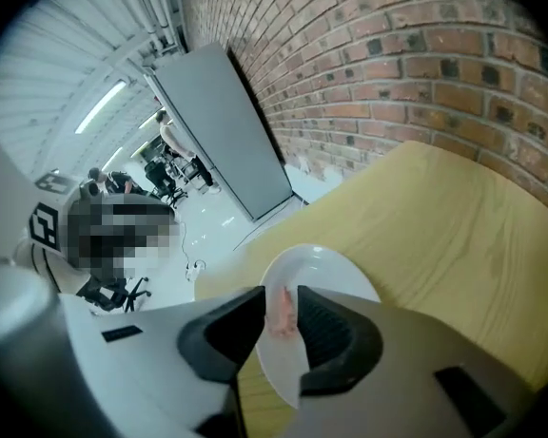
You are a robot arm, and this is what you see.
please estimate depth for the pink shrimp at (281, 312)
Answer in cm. Roughly 14.2cm.
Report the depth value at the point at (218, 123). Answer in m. Roughly 0.877m.
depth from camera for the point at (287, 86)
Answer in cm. Roughly 54.3cm.
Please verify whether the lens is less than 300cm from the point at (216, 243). Yes.
